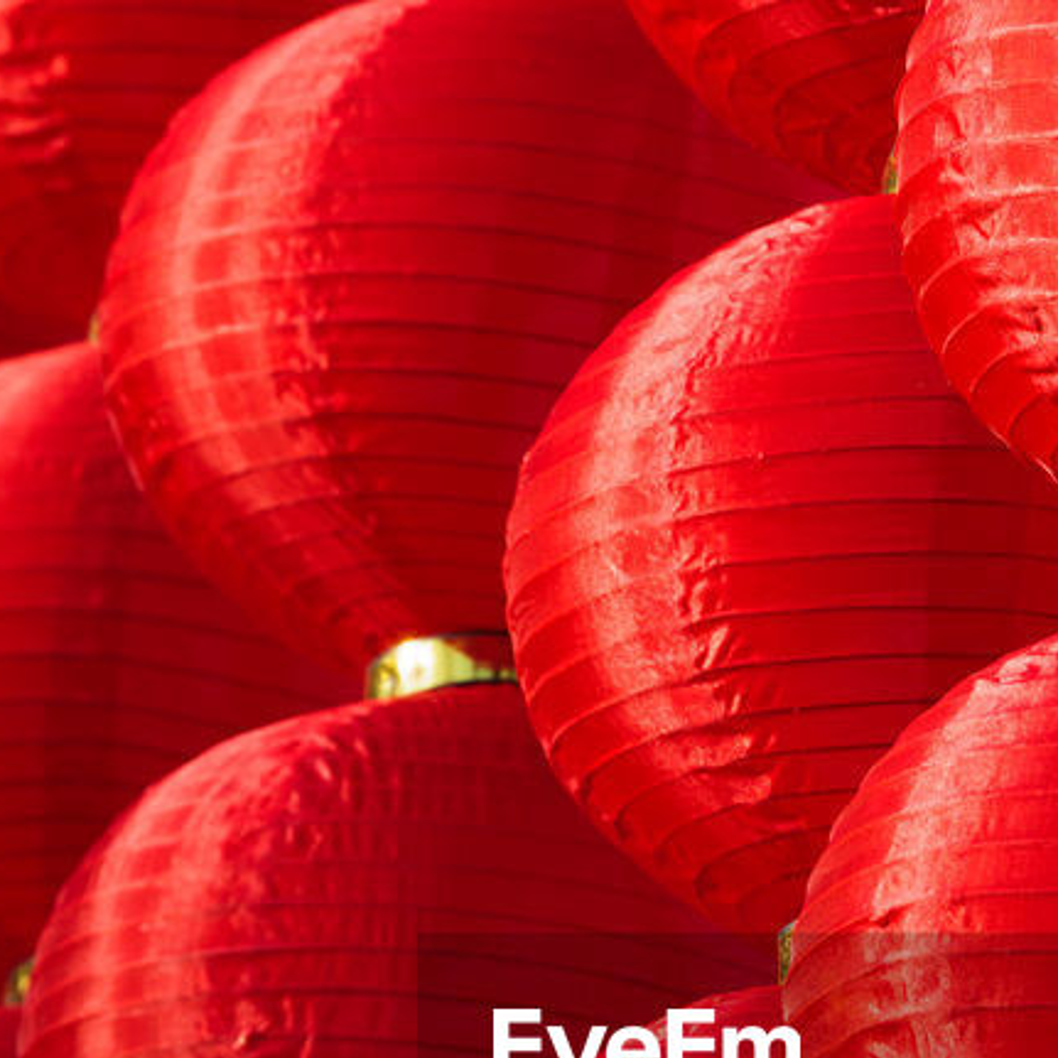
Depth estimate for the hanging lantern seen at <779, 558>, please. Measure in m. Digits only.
2.68

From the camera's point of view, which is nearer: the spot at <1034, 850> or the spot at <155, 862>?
spot at <1034, 850>

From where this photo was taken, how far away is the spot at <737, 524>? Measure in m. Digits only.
2.69

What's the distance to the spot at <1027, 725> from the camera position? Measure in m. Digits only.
2.44

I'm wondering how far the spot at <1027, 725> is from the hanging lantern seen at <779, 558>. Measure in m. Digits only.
0.27

